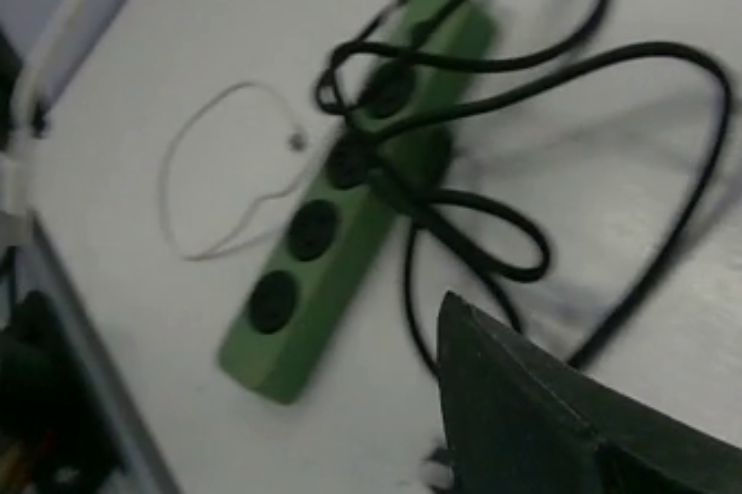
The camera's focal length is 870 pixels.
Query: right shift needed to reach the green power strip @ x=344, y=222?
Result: Yes
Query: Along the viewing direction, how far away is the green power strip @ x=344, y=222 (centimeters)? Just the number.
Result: 46.8
